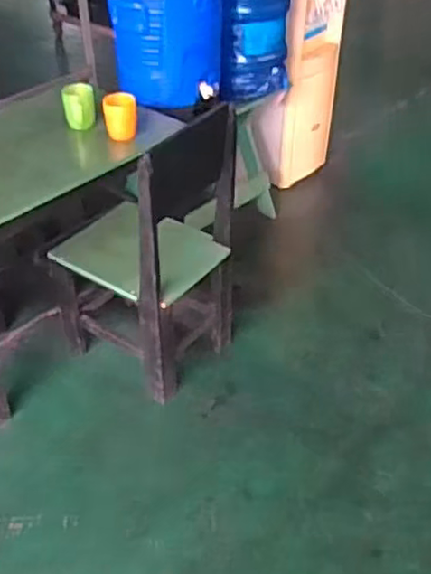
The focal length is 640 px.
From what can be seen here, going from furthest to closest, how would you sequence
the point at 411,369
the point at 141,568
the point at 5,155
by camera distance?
the point at 411,369
the point at 5,155
the point at 141,568

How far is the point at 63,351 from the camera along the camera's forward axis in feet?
6.169

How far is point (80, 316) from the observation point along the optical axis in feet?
5.943

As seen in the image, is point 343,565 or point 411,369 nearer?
point 343,565

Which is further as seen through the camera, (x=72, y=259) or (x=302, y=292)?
(x=302, y=292)

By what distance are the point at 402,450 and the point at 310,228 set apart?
1.111 metres

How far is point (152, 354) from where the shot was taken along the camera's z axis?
1.670 meters

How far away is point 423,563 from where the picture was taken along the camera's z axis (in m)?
1.413

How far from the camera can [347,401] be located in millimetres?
1795

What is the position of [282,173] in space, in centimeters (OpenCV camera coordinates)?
(26.2, -44.6, 255.2)

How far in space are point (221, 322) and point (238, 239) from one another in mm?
396

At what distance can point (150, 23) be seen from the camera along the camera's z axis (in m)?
1.732

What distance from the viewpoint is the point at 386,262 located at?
241.6cm

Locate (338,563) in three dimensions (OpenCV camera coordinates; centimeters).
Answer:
(27.9, 62.8, 142.4)

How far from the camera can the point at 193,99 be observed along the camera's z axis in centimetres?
185.5

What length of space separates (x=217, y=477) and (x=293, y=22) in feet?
4.989

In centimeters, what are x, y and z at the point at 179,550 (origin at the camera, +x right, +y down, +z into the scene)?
(-8.3, 61.1, 144.2)

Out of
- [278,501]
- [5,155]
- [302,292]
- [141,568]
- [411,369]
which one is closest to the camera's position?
[141,568]

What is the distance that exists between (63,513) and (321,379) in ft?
2.654

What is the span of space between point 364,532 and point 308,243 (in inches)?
50.54

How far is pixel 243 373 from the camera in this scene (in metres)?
1.847

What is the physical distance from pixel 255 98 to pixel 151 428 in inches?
43.00
